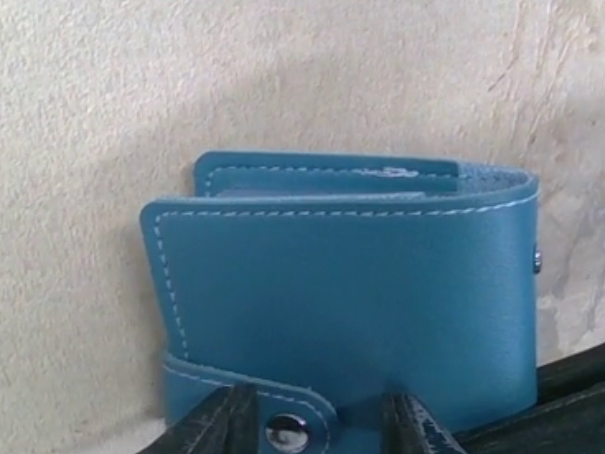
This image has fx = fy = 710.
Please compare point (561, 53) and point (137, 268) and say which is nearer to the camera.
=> Point (137, 268)
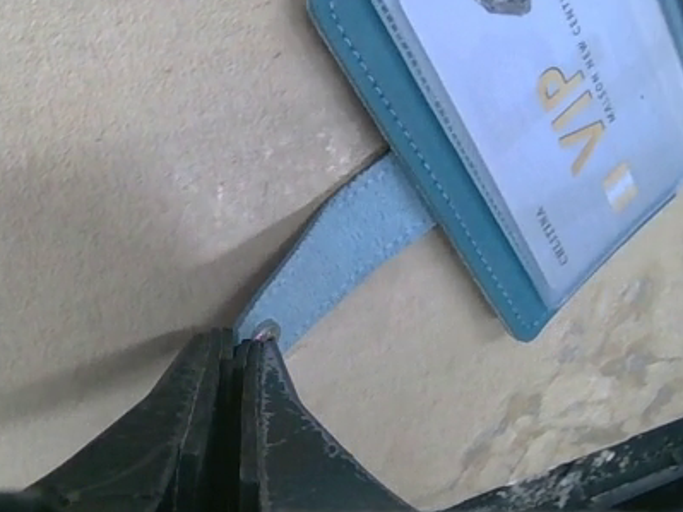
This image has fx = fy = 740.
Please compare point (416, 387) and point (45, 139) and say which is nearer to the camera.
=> Point (45, 139)
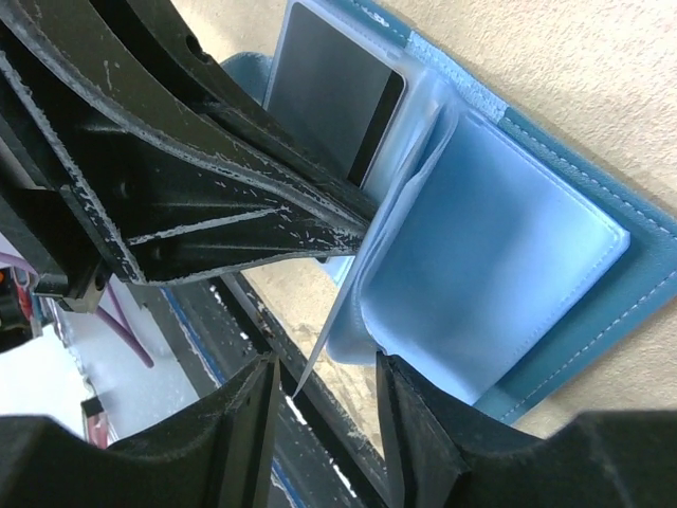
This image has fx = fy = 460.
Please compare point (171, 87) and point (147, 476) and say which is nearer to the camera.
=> Point (147, 476)
